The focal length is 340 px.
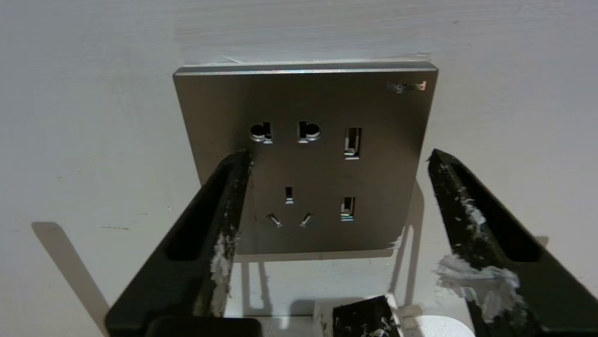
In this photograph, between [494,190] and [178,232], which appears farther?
[494,190]

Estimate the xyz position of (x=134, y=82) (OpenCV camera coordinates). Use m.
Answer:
(-0.058, -0.030, 0.122)

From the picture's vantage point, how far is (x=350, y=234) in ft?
0.488

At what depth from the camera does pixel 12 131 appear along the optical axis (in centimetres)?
13.5

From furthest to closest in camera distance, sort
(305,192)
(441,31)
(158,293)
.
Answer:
(305,192)
(441,31)
(158,293)

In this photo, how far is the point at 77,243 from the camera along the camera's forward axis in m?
0.171

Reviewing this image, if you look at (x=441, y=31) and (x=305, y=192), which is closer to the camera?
(x=441, y=31)

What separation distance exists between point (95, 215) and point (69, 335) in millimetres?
116

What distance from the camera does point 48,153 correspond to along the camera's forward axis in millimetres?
141

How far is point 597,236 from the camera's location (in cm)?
16.0

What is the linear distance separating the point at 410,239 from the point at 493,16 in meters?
0.097

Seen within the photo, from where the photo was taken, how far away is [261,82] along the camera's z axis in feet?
0.366

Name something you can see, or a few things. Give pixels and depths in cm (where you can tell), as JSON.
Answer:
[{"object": "adapter", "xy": [362, 323]}, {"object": "wall socket", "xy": [382, 113], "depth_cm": 11.7}]

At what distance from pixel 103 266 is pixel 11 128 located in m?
0.081

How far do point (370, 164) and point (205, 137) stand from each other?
0.061 m

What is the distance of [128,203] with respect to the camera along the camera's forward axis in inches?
6.09

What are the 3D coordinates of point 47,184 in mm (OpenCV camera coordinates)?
(-108, 7, 150)

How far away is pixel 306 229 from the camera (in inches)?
5.83
